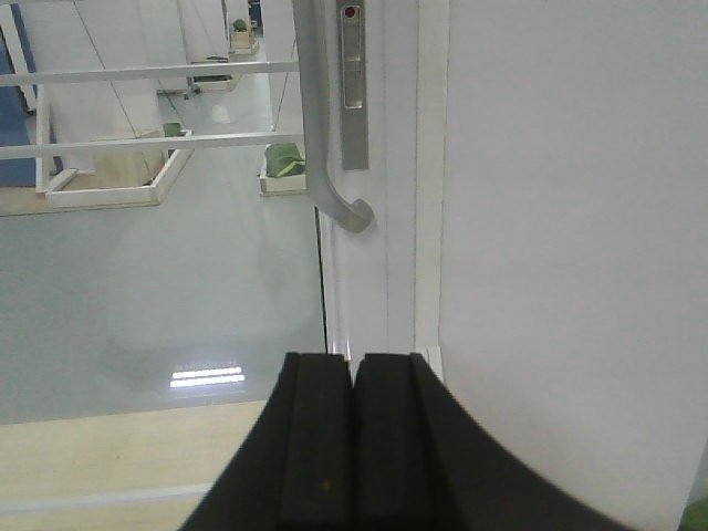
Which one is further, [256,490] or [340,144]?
[340,144]

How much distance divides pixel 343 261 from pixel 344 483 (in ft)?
1.662

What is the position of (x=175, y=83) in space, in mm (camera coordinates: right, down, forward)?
(-171, -158, 531)

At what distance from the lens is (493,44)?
1.739 feet

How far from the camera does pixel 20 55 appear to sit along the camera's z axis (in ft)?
1.674

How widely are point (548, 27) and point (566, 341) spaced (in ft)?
1.208

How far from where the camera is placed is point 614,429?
73.9 centimetres

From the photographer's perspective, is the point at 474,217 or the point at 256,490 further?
the point at 474,217

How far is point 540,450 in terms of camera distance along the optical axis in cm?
74.6

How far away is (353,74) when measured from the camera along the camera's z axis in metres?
0.511

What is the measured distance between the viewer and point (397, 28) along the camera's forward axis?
511mm

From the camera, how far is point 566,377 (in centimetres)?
70.2

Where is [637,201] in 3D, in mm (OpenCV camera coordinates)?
(312, -50, 608)

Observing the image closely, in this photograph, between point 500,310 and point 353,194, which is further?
point 500,310

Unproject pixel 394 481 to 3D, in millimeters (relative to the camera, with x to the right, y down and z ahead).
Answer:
(6, 35, 81)

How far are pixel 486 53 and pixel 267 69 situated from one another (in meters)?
0.213

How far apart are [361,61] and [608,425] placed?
1.880 feet

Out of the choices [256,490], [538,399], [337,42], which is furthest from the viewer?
[538,399]

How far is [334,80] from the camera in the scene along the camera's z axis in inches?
19.94

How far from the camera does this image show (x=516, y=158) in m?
0.581

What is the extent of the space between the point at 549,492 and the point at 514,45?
0.527 metres

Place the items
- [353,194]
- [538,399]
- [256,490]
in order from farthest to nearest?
1. [538,399]
2. [353,194]
3. [256,490]
